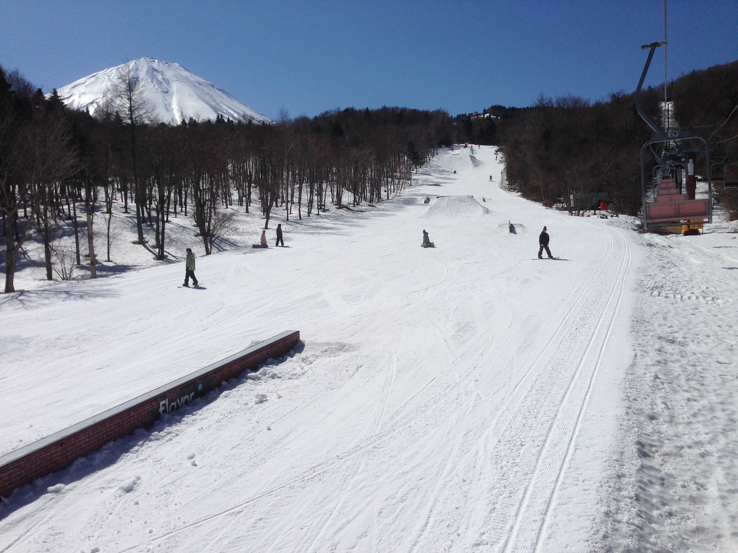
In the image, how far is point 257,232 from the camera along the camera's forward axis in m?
44.0

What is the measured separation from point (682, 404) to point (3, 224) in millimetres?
37412

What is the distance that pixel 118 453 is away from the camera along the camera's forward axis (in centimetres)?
663

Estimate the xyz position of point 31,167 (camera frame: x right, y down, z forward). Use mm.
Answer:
(-16721, -5432, 22953)

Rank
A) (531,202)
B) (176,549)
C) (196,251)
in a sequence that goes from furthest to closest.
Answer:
(531,202) > (196,251) > (176,549)

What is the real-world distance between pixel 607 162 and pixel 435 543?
188ft

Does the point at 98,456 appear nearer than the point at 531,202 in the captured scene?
Yes

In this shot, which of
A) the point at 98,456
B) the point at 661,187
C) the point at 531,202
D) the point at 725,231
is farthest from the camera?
the point at 531,202

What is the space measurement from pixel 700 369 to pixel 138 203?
36.5m

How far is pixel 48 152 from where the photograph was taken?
71.6 ft

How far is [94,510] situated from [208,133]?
147 feet

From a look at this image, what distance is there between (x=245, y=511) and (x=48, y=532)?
2.10 meters

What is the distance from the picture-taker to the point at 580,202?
50.2m

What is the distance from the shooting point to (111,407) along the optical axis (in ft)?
27.3

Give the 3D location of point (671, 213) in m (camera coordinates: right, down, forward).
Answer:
(9.72, -2.02, 14.85)

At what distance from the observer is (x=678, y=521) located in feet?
17.0

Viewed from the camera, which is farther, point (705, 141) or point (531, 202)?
point (531, 202)

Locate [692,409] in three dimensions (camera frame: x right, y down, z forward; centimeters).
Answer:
(540, 222, 773)

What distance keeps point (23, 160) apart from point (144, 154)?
1379 cm

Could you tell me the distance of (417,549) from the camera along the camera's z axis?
188 inches

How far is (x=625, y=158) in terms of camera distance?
52.7 m

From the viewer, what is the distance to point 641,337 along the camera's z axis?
11.3m
